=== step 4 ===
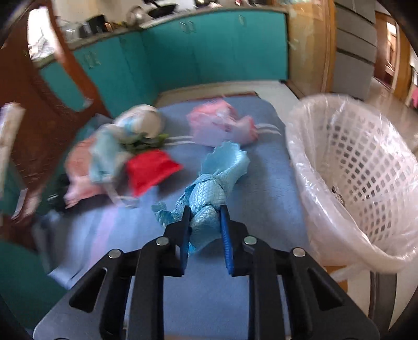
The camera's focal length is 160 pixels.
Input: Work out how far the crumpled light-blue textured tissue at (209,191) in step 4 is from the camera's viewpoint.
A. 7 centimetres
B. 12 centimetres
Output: B
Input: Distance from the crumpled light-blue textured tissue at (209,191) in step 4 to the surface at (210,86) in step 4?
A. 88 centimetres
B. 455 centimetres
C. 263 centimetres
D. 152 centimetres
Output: D
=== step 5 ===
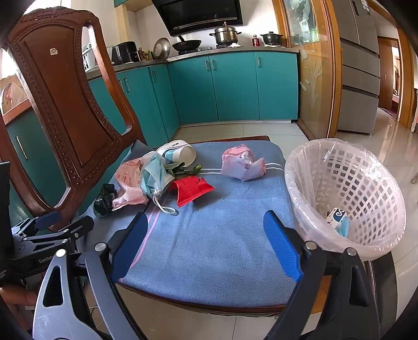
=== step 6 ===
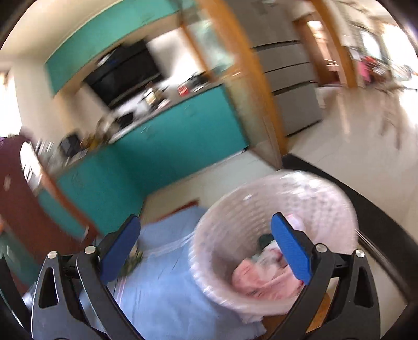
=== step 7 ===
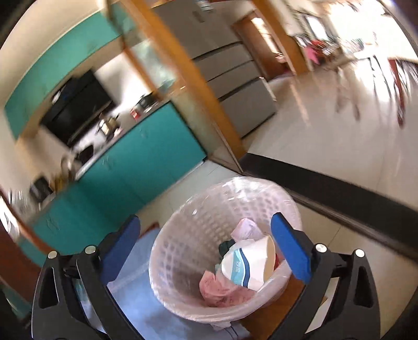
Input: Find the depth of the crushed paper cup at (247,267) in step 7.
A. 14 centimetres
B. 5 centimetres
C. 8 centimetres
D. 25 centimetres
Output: D
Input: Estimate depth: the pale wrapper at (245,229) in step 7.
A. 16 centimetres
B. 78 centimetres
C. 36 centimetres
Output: C
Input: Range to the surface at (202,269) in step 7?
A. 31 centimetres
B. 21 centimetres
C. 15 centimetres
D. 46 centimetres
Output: A
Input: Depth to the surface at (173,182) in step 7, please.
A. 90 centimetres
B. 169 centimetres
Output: B
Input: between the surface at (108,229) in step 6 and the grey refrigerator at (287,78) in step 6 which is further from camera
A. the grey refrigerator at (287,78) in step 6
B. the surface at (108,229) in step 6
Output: A
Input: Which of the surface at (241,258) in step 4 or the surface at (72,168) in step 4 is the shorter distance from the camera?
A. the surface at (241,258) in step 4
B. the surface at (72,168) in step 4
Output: A
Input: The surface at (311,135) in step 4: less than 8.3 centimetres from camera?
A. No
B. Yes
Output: A
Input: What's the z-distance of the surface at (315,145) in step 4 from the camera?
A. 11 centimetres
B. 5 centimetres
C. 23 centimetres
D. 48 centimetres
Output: C
